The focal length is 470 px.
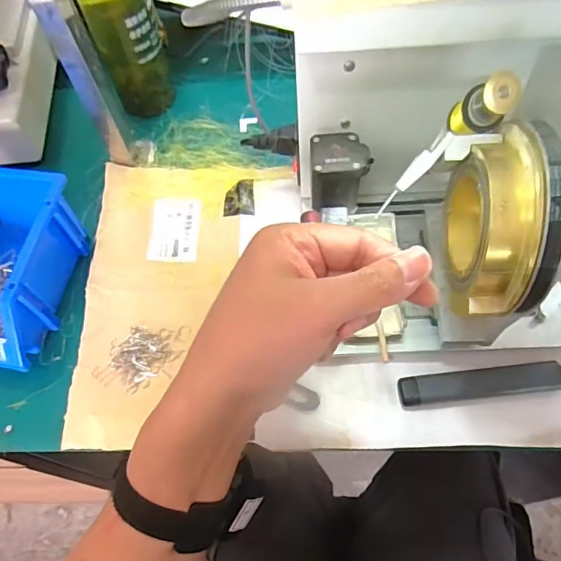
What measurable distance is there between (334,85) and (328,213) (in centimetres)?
11.2

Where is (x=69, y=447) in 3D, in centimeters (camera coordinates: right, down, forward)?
(-19.2, 15.4, 40.8)

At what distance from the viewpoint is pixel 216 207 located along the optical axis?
536 mm

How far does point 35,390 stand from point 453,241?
0.396 m

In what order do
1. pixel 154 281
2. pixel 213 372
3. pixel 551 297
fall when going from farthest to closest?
pixel 154 281, pixel 551 297, pixel 213 372

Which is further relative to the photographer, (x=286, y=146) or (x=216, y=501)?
(x=286, y=146)

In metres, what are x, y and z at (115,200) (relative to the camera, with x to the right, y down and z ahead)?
(-0.181, -0.080, 0.548)

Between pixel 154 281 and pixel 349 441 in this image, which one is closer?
pixel 349 441

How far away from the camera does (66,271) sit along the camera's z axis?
0.500 m

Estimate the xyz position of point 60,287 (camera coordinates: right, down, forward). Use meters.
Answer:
(-0.222, 0.013, 0.486)

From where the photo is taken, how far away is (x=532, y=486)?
0.778m

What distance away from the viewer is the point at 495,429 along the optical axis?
388 millimetres

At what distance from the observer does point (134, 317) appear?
0.472 metres

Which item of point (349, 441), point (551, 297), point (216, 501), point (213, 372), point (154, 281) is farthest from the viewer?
point (154, 281)

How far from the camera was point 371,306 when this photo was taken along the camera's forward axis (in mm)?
239

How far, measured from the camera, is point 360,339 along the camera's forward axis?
41.6 centimetres

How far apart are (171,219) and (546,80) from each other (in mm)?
366

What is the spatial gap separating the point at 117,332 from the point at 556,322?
0.413m

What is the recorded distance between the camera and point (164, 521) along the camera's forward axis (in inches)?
9.55

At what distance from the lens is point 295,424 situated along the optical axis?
1.294ft

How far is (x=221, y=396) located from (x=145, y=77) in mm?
486

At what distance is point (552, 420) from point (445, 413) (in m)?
0.095
